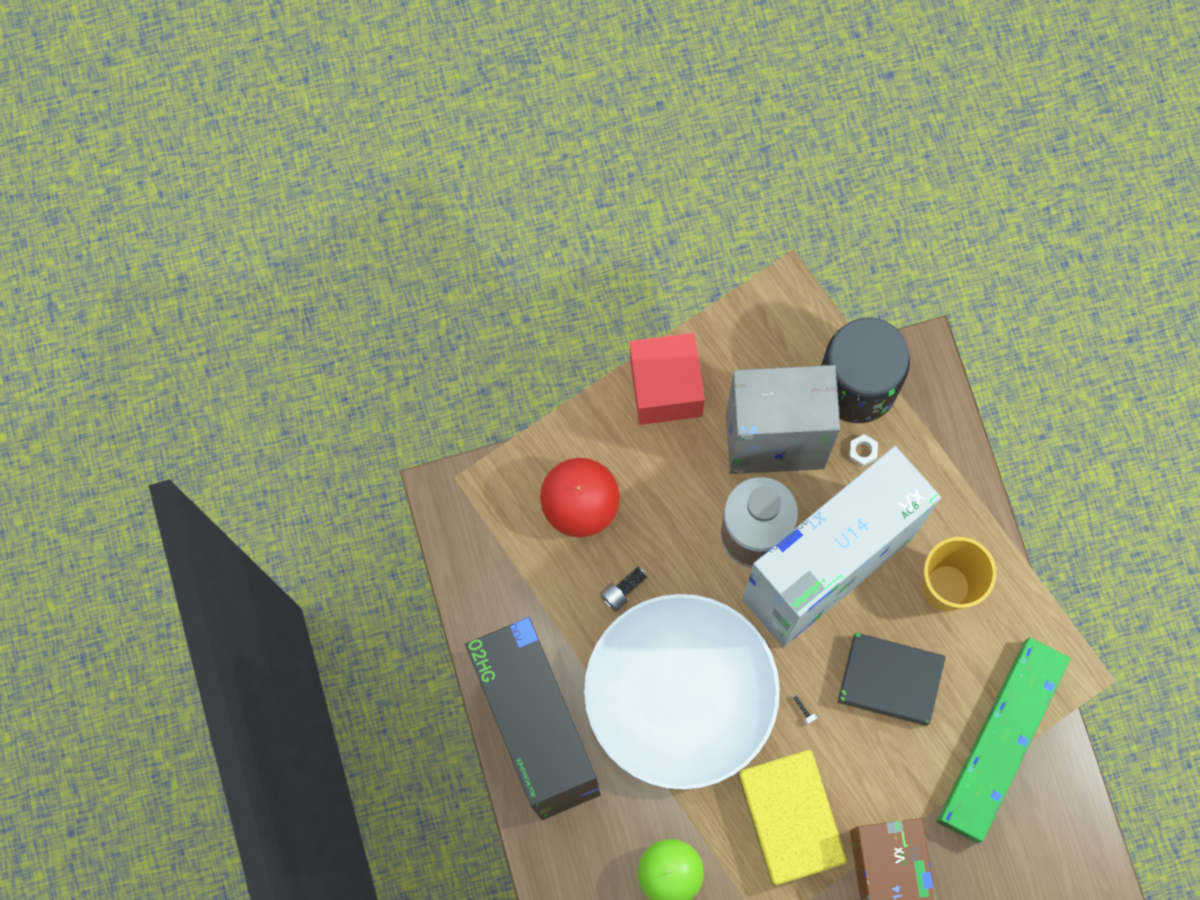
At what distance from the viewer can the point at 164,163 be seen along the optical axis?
2.812 meters

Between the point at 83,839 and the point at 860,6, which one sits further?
the point at 860,6

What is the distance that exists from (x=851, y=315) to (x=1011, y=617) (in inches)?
30.86

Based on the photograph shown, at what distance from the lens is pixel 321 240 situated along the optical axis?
9.136 ft

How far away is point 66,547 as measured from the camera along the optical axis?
2.700 metres

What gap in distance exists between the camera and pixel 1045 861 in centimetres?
199.4

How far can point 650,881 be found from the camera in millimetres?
1946

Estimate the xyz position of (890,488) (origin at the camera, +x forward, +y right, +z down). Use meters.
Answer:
(1.864, 0.254, 0.034)

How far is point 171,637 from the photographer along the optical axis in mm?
2672

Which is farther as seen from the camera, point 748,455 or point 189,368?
point 189,368

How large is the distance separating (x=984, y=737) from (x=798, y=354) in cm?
41.4

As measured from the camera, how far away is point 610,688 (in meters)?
2.022

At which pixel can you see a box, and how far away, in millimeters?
(839, 546), 1854 millimeters

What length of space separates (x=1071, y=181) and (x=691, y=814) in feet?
3.834

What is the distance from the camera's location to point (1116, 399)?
8.925 feet

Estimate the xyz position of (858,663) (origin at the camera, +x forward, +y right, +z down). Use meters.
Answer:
(2.009, 0.243, 0.201)

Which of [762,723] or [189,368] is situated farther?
[189,368]

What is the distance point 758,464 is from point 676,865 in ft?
1.267
